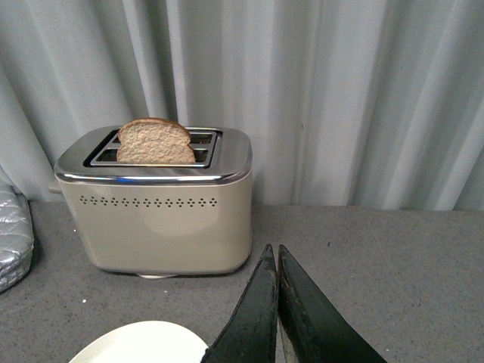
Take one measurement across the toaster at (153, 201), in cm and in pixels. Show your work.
Physical size ≈ 23.4 cm
Opposite edges: (65, 201), (250, 203)
Size in the image = √((250 - 65)² + (203 - 201)²) = 185 px
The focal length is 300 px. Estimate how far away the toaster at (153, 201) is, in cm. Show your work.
Distance = focal length · physical size / size in the image = 300 · 23.4 / 185 = 37.9 cm
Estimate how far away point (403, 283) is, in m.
0.441
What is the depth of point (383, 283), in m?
0.439
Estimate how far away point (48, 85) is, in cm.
51.9
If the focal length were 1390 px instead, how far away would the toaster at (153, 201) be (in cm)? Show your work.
Distance = focal length · physical size / size in the image = 1390 · 23.4 / 185 = 175.8 cm
